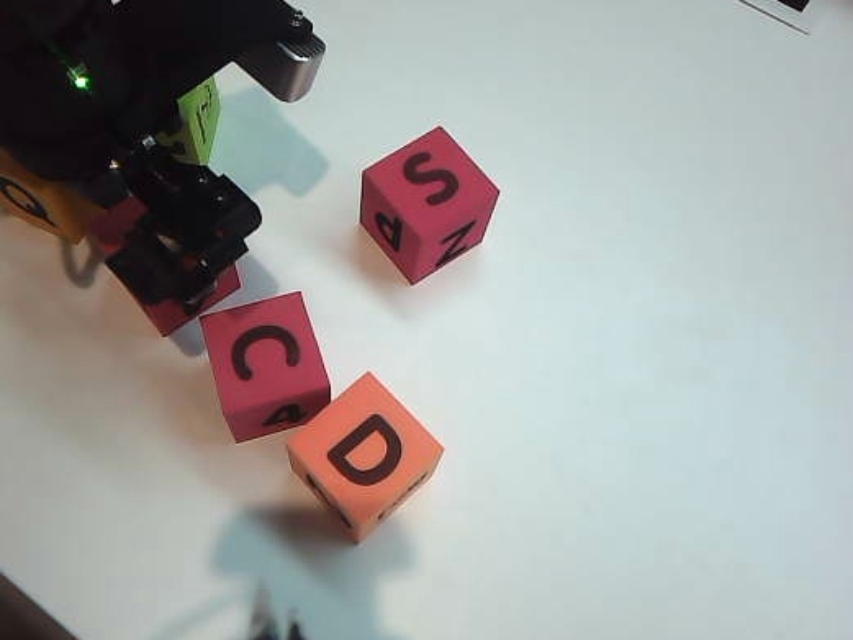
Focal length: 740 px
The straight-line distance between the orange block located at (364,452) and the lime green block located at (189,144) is 7.9 inches.
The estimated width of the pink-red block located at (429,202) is 2.7 inches.
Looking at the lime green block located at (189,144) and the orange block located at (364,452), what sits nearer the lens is the orange block.
